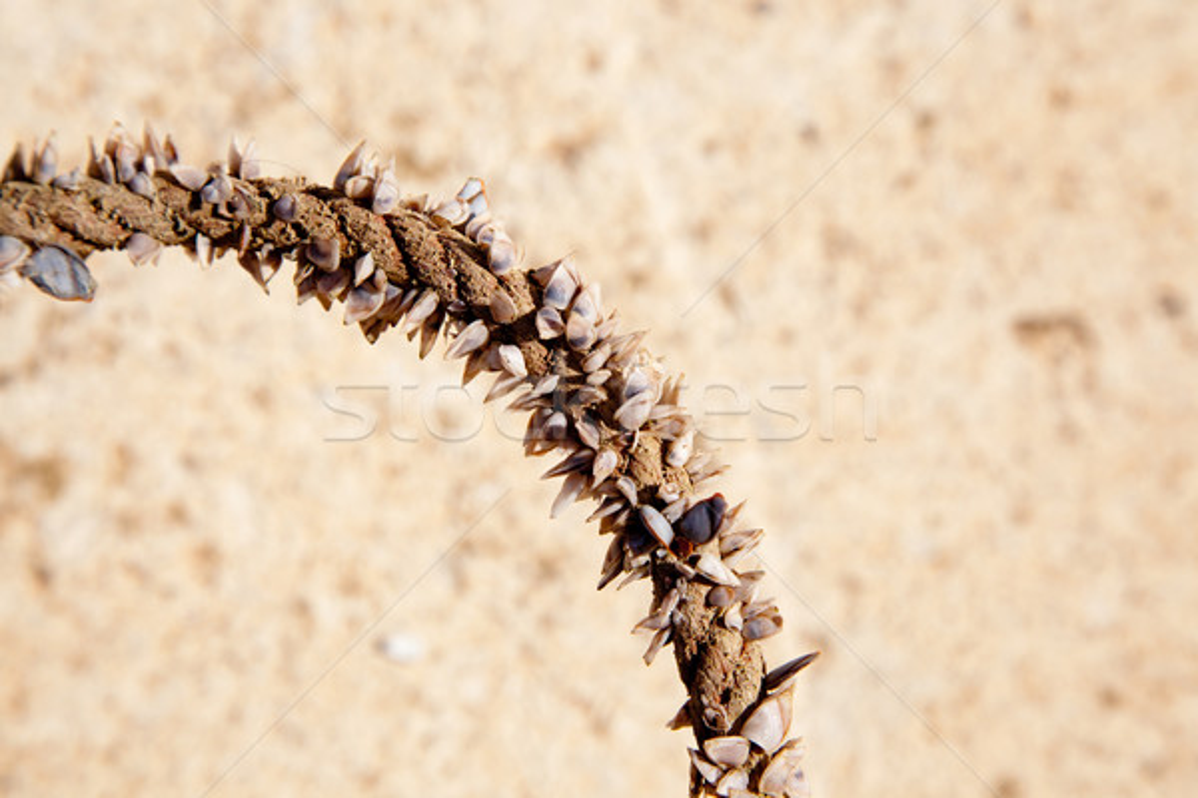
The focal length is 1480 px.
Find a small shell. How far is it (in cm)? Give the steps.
Pixel: (60, 274)
Opposite edges: (28, 258), (94, 292)
Apparent span = sqrt((94 - 28)^2 + (292 - 258)^2) = 74 px
Actual span: about 2.1 cm
Distance = focal length * actual span / apparent span = 1480 * 2.1 / 74 = 42.0 cm
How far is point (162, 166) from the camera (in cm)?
44.2
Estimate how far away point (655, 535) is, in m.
0.443
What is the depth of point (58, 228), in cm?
42.1
